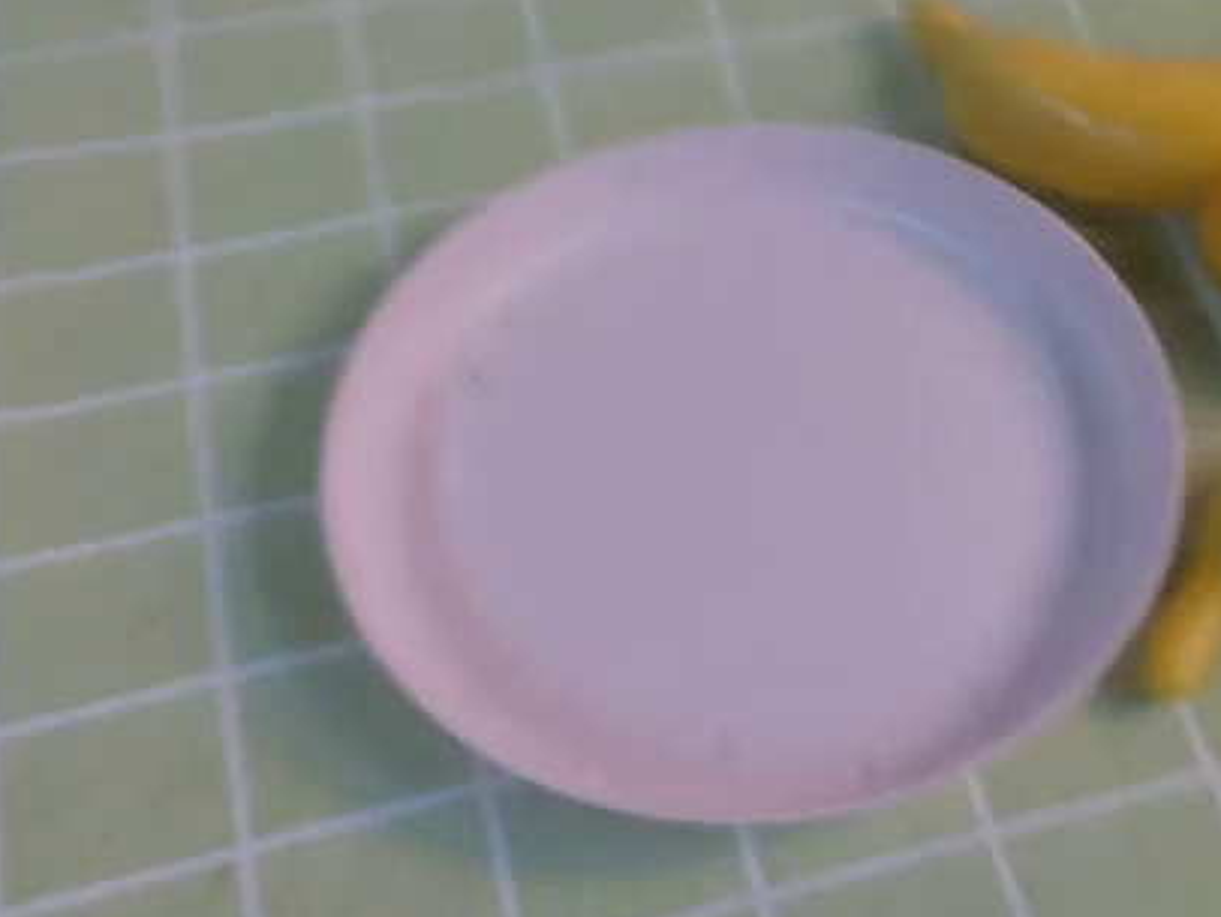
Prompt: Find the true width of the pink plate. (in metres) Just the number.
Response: 0.189

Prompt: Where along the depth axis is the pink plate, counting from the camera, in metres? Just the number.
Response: 0.417

